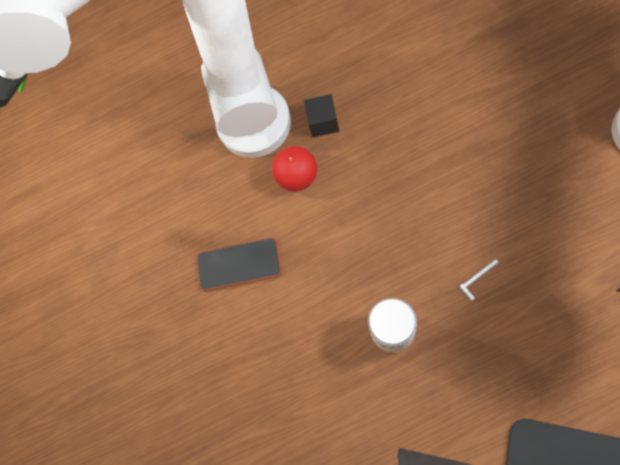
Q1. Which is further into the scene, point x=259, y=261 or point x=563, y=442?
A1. point x=259, y=261

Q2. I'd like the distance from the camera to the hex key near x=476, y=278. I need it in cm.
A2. 105.1

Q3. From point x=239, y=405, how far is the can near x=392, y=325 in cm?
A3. 31.2

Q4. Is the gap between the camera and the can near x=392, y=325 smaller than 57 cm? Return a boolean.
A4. false

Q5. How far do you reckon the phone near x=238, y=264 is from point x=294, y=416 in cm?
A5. 28.4

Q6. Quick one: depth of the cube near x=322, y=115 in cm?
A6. 112.9

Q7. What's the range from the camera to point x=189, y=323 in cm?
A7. 110.4

